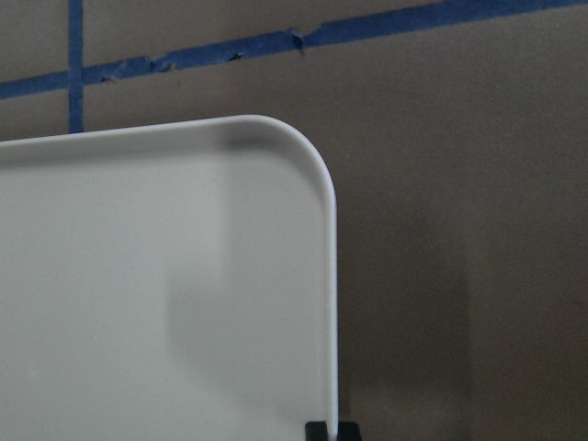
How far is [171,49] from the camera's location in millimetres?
212

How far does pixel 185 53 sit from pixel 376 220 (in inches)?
4.91

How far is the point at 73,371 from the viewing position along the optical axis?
0.674 feet

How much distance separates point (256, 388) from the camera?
0.585 ft

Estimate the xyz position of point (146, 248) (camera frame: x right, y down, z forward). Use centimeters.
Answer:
(-6.9, 1.4, 19.8)

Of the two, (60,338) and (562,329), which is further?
(60,338)

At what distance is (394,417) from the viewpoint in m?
0.169

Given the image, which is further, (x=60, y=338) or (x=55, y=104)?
(x=55, y=104)

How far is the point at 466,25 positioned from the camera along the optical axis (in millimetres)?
165

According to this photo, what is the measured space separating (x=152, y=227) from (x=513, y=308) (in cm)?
15.5

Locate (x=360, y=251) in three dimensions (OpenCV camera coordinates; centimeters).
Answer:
(2.7, 1.3, 17.5)

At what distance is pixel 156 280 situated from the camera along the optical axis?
0.642 ft

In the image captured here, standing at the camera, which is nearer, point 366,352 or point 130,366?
point 366,352

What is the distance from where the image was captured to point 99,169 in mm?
208

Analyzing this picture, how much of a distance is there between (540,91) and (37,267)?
24.0 centimetres

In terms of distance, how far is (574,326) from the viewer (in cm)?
15.0

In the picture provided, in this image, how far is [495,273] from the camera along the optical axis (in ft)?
0.521

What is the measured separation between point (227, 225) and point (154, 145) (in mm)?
52

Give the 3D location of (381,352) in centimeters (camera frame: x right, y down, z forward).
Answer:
(3.5, 5.4, 17.2)

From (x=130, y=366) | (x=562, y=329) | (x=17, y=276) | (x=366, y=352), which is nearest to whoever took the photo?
(x=562, y=329)

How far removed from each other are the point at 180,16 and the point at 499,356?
0.683 ft

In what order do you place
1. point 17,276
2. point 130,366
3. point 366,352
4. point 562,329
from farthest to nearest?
point 17,276 > point 130,366 > point 366,352 > point 562,329

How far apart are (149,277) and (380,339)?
0.108 m
